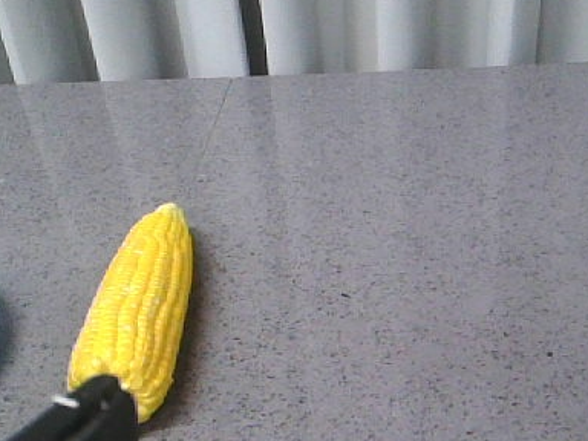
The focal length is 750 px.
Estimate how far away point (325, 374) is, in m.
0.41
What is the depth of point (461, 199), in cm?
55.5
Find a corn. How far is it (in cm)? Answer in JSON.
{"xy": [129, 337], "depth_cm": 37.1}
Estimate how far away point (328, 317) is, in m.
0.45
